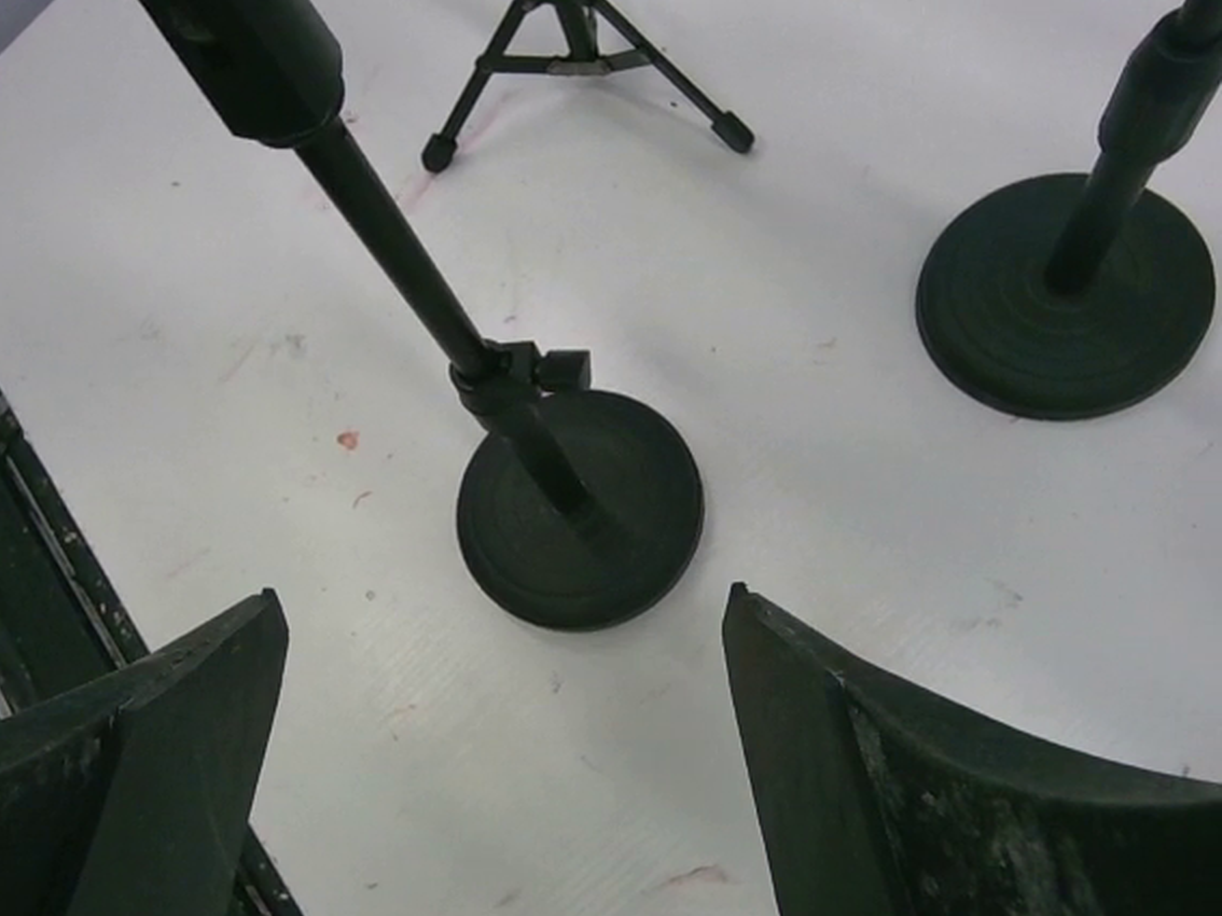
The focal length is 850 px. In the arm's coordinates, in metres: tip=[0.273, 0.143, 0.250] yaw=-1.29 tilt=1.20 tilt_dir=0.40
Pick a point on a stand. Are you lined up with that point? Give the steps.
Stand: pixel (1065, 294)
Where the gripper would land if lowered vertically: (685, 708)
Offset right in the image: about 0.170 m
Offset up in the image: about 0.158 m
Image right, in the arm's axes = (cos(yaw), sin(yaw)) = (cos(-1.29), sin(-1.29)) = (0.277, -0.961)
Image up, in the arm's axes = (-sin(yaw), cos(yaw)) = (0.961, 0.277)
Move = offset right * image right + offset up * image up = 0.170 * (0.277, -0.961) + 0.158 * (0.961, 0.277) = (0.199, -0.120) m
Goal = tip + move = (0.273, 0.143) + (0.199, -0.120) = (0.472, 0.023) m
Distance to move = sqrt(0.199^2 + (-0.120)^2) = 0.232 m
Lined up (within 0.02 m)? 0.232 >= 0.02, so no
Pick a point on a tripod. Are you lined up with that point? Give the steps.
Tripod: pixel (582, 14)
Where the gripper would land if lowered vertically: (685, 708)
Offset right in the image: about -0.020 m
Offset up in the image: about 0.334 m
Image right, in the arm's axes = (cos(yaw), sin(yaw)) = (cos(-1.29), sin(-1.29)) = (0.277, -0.961)
Image up, in the arm's axes = (-sin(yaw), cos(yaw)) = (0.961, 0.277)
Move = offset right * image right + offset up * image up = -0.020 * (0.277, -0.961) + 0.334 * (0.961, 0.277) = (0.315, 0.112) m
Goal = tip + move = (0.273, 0.143) + (0.315, 0.112) = (0.588, 0.255) m
Distance to move = sqrt(0.315^2 + 0.112^2) = 0.334 m
Lined up (within 0.02 m)? 0.334 >= 0.02, so no
